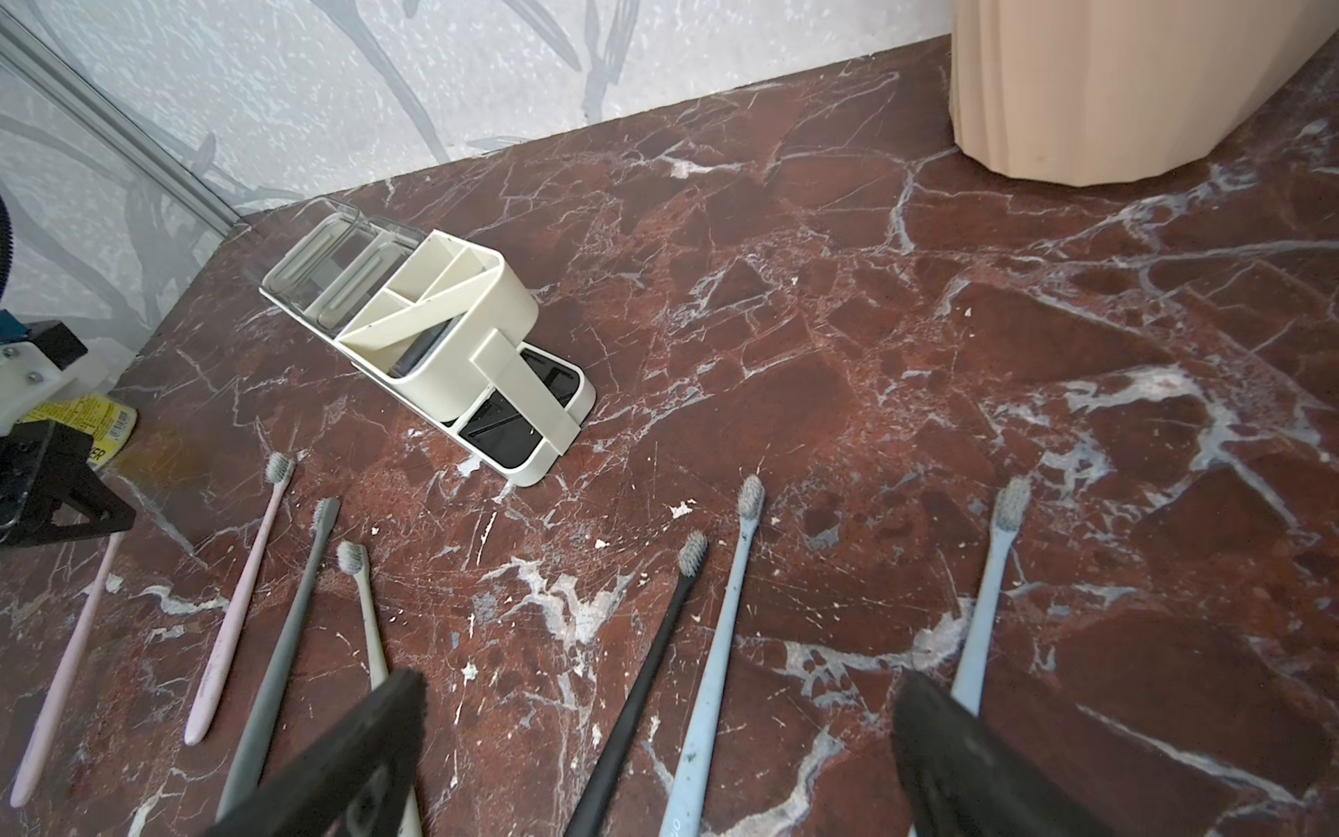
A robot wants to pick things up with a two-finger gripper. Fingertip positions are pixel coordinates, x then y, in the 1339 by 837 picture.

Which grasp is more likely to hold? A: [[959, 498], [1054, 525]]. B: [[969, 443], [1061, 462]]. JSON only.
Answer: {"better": "A", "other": "misses"}

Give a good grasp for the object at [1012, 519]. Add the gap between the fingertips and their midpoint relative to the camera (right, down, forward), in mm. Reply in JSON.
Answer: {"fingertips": [[938, 502], [1073, 556]], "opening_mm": 53, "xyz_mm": [158, 45, 213]}

